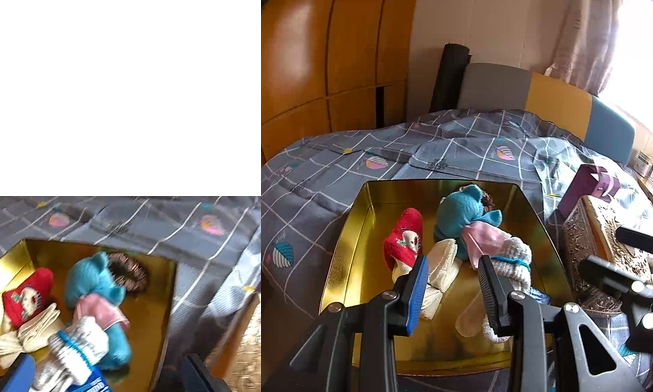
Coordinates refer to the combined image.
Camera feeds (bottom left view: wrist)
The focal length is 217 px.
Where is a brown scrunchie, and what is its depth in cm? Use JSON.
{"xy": [130, 271], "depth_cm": 31.5}
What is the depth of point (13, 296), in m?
0.28
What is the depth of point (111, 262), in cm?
32.6
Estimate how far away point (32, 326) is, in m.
0.25
